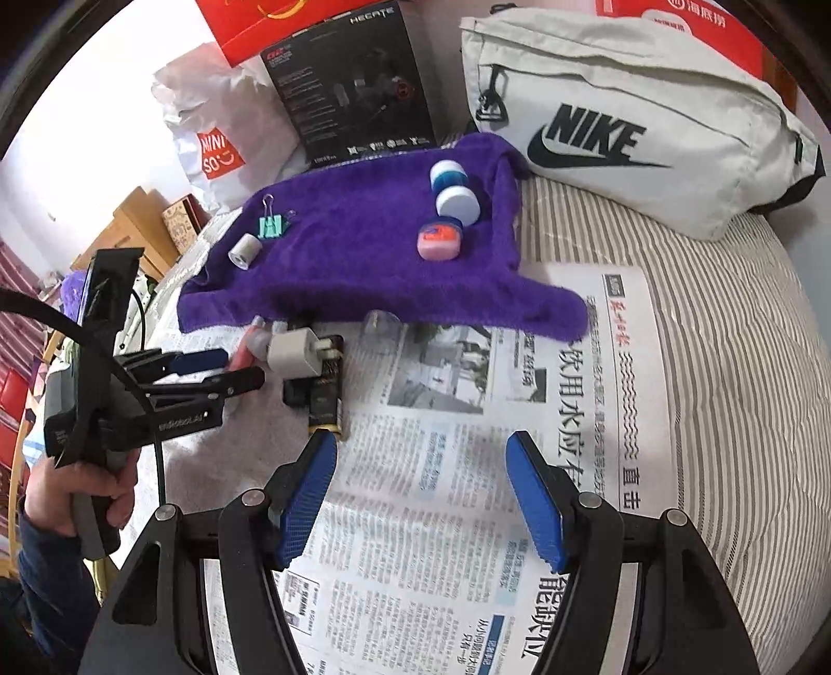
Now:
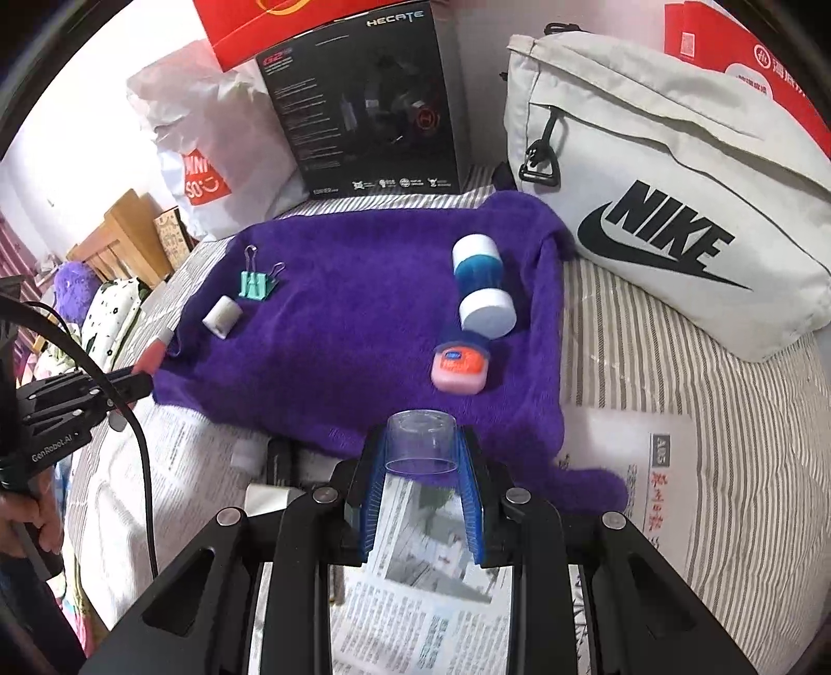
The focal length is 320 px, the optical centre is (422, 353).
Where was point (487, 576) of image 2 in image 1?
[477, 388]
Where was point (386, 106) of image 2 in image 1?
[371, 83]
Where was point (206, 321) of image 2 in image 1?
[232, 253]
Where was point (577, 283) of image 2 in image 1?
[533, 193]
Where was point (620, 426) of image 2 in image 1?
[575, 271]
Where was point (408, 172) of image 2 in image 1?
[393, 134]
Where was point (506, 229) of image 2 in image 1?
[471, 159]
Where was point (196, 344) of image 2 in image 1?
[221, 278]
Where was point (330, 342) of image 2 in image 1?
[338, 249]
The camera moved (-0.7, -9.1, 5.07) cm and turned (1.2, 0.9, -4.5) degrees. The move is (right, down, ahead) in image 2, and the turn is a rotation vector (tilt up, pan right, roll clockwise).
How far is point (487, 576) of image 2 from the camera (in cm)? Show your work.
Same point in image 1: (477, 388)
Lens distortion: too large to triangulate
Estimated depth ~ 13.8 cm
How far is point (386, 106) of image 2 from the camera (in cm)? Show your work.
Same point in image 1: (371, 83)
Lens distortion: too large to triangulate
Estimated depth ~ 25.7 cm
